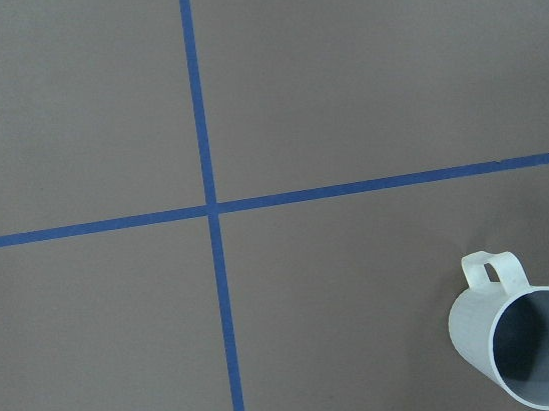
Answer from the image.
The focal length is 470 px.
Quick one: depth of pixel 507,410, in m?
0.41 m
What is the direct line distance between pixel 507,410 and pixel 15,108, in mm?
533 mm
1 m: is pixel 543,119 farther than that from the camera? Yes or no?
no
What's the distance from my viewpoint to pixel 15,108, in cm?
45 cm
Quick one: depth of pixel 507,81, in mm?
432 mm
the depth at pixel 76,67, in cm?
45 cm
